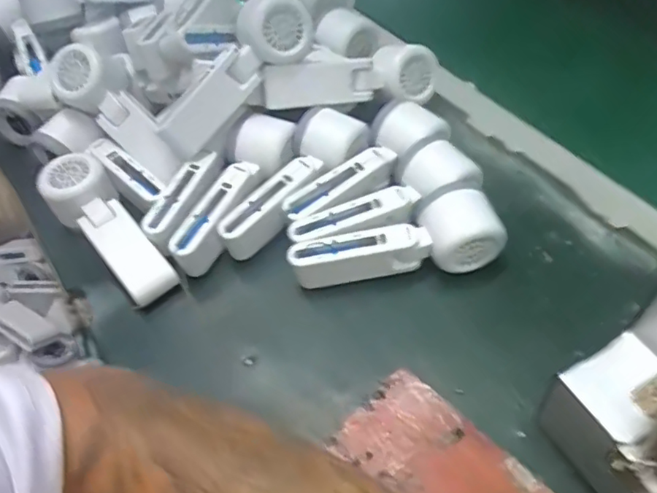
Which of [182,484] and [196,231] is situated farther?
[196,231]

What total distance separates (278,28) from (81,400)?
1.133ft

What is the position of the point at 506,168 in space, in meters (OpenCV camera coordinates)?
(0.162, -0.071, 0.526)

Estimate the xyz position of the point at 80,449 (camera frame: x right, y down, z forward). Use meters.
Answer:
(-0.111, 0.091, 0.260)

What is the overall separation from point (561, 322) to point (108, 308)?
36.3 cm

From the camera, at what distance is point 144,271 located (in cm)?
53.4

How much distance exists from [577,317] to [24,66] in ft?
2.060

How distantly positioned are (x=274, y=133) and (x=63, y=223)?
20.8cm

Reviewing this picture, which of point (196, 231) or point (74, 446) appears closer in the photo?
point (74, 446)

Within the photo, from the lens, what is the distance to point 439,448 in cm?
35.6

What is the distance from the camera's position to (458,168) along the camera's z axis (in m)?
0.499

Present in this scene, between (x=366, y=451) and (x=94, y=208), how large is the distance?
31.7 centimetres

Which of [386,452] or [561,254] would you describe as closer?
[386,452]

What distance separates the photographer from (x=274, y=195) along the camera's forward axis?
1.605 ft

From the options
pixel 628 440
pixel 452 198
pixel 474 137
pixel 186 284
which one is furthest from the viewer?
pixel 474 137

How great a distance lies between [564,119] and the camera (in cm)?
153.6

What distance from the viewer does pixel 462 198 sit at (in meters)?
0.435

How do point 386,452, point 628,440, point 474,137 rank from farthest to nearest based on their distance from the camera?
point 474,137
point 386,452
point 628,440

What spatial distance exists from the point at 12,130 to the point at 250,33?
289 millimetres

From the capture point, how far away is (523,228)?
0.491m

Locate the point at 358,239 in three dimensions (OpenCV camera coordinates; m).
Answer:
(0.024, -0.005, 0.455)

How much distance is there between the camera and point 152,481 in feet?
0.848

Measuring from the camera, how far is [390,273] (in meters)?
0.471
